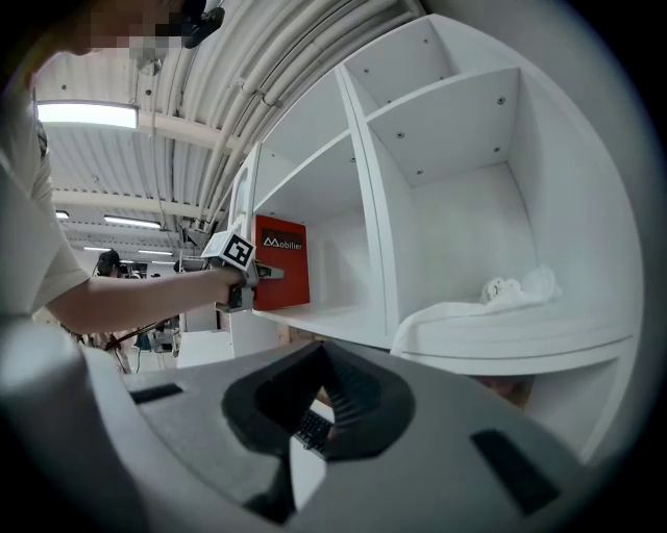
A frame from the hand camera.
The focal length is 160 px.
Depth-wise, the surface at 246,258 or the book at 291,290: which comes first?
the surface at 246,258

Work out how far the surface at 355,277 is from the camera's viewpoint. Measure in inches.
18.8 in

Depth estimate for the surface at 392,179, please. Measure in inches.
8.8 in

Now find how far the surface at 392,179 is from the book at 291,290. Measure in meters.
0.373 m

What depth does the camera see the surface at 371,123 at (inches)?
7.6 in

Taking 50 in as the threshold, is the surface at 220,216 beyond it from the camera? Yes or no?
yes

